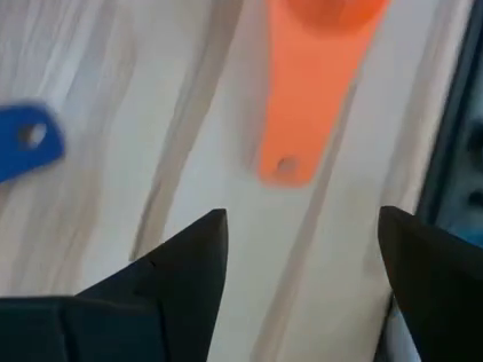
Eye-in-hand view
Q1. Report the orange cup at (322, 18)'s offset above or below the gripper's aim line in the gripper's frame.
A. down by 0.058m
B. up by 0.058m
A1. B

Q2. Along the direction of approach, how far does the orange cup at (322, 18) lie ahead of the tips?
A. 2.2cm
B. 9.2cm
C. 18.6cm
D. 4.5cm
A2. B

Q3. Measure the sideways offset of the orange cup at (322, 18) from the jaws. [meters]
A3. Right by 0.015m.

